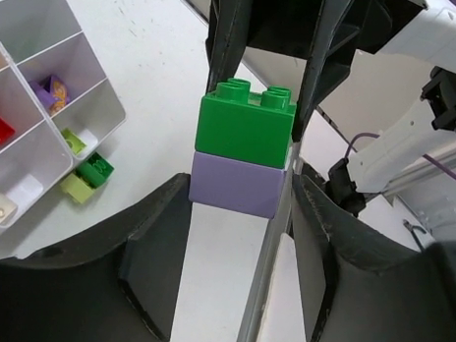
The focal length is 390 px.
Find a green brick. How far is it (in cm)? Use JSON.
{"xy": [245, 126], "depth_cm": 12.8}
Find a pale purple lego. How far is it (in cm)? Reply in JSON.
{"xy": [234, 185], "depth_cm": 13.2}
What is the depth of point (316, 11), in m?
0.20
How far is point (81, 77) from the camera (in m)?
0.44
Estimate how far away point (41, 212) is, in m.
0.41
